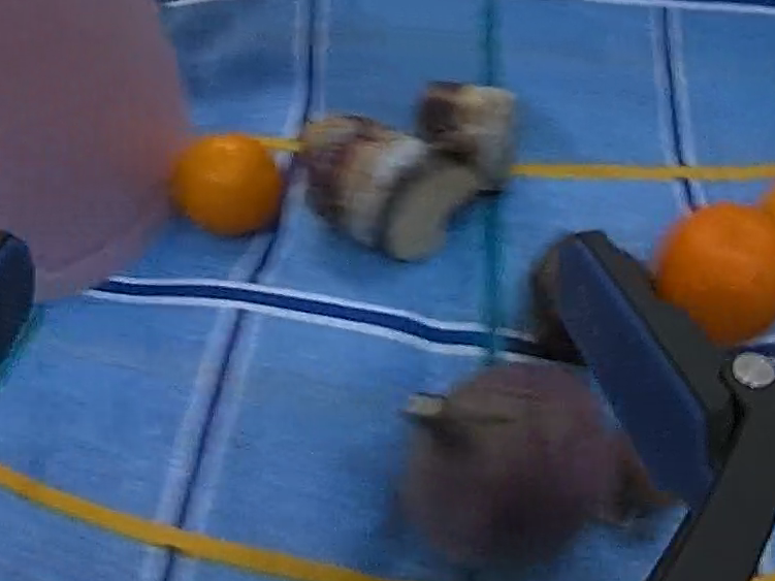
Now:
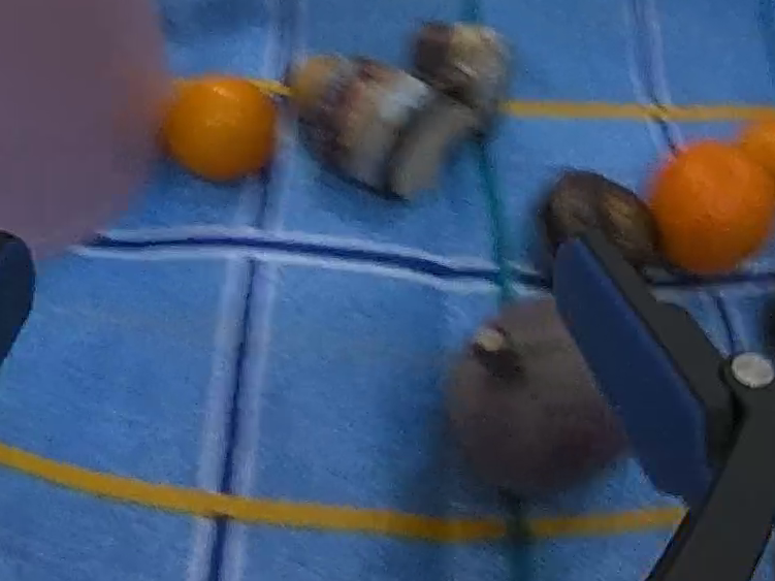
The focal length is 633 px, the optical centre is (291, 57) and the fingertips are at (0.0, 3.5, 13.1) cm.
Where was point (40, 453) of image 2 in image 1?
[22, 471]
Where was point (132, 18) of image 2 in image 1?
[150, 76]
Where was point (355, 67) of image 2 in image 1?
[354, 127]
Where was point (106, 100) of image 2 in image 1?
[114, 153]
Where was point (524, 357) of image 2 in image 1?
[468, 428]
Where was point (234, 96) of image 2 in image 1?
[239, 152]
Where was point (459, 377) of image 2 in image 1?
[413, 441]
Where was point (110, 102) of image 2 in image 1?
[118, 155]
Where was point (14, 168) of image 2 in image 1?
[25, 212]
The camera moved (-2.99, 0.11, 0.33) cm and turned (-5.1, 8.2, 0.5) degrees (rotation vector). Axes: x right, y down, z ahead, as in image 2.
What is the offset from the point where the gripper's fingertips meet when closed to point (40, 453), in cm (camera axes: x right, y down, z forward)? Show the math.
In image 1: (22, 471)
Lens distortion: too large to triangulate
Depth ≈ 13.7 cm
Right of the camera ≈ -6.8 cm
Down from the camera ≈ 10.7 cm
From the fingertips = (right, down, depth) - fingertips = (-6.8, 10.7, 13.7) - (0.0, 3.5, 13.1) = (-6.8, 7.2, 0.6) cm
If I closed now, would that point be between the fingertips? no
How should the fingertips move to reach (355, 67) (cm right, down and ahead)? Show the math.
In image 1: (354, 127)
Lens distortion: small
Corrected for the turn = (354, 127) rotated by (5.1, -8.2, -0.5) degrees = (263, 70)
Shift in x = 263 - 355 = -92 px
Pixels from centre = 263 - 291 = -28 px
Depth = (focal length · move right - pixels from centre · move ahead) / shift = (633 · (-2.99) - (-28) · 0.33) / (-92) = (-1892.67 - (-9.24)) / (-92) = -1883.43 / (-92) = 20.5 cm
Right of the camera = (x - centre x) · depth / focal length = (355 - 291) · 20.5 / 633 = 2.1 cm
Down from the camera = (y - centre y) · depth / focal length = (67 - 57) · 20.5 / 633 = 0.3 cm
From the fingertips = (right, down, depth) - fingertips = (2.1, 0.3, 20.5) - (0.0, 3.5, 13.1) = (2.1, -3.2, 7.4) cm
If I closed now, would that point be between the fingertips? no
